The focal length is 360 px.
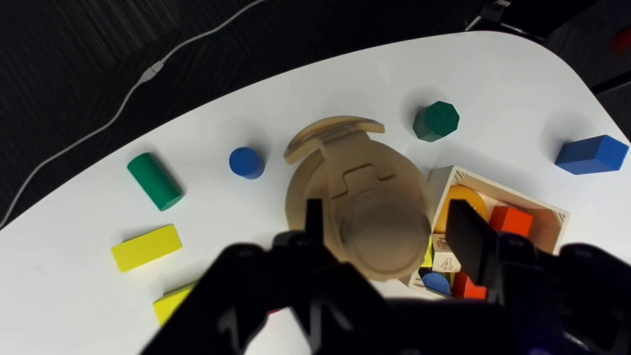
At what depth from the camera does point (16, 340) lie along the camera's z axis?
39.8cm

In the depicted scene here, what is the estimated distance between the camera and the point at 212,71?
122.2 centimetres

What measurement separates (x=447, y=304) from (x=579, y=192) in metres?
0.443

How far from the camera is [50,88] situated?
119.0 cm

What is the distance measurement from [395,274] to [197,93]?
3.906ft

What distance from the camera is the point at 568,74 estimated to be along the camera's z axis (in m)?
0.443

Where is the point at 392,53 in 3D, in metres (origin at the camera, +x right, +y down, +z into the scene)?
(0.088, -0.151, 0.434)

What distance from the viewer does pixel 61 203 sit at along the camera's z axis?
0.406m

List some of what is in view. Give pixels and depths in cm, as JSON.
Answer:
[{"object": "green prism", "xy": [438, 121], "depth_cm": 39.2}, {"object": "green cylinder", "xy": [155, 182], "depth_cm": 38.8}, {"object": "blue block", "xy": [589, 155], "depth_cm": 39.0}, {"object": "lid", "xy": [386, 231], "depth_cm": 16.1}, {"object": "yellow block", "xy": [147, 246], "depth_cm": 40.0}, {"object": "blue cylinder", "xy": [247, 162], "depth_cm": 35.8}]

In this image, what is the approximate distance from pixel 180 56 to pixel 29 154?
57.9 centimetres

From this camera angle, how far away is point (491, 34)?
440mm

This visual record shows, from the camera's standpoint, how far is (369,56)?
1.418 ft

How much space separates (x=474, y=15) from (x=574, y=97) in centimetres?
97.0

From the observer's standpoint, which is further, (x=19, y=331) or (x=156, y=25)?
(x=156, y=25)

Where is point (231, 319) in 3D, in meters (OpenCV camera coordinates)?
(-0.022, 0.036, 0.092)

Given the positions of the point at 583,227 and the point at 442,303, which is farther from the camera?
the point at 583,227

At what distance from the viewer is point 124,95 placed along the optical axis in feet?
3.945

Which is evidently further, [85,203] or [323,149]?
[85,203]
